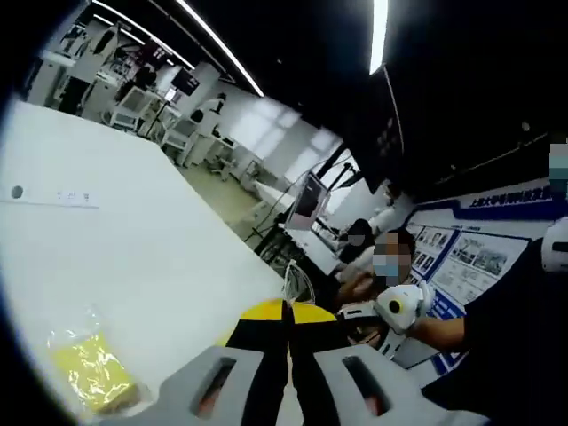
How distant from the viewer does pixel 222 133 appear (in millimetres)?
4878

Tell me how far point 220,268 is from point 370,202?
14.477 ft

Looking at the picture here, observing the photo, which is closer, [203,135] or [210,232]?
[210,232]

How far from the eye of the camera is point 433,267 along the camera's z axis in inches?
67.25

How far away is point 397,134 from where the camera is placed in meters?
0.768

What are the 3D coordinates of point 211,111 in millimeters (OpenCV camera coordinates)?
(-1303, -1747, 2712)

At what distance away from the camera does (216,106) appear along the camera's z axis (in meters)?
2.742

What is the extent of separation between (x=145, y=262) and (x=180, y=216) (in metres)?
0.239

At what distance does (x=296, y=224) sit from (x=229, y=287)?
0.445 meters

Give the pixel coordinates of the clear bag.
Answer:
(290,280)

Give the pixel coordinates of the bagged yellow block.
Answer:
[90,374]

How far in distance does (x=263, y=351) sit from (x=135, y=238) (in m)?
0.384

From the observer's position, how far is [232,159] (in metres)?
4.401

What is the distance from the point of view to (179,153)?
2.827 m

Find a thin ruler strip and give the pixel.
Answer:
(53, 201)

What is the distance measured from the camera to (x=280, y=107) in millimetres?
4698

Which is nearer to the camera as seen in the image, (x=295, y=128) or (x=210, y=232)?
(x=210, y=232)

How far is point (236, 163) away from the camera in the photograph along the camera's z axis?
15.043ft

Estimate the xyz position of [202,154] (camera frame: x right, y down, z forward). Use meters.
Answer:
(-1.810, -1.241, 3.605)

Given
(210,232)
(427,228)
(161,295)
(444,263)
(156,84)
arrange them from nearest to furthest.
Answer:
(161,295)
(210,232)
(444,263)
(427,228)
(156,84)
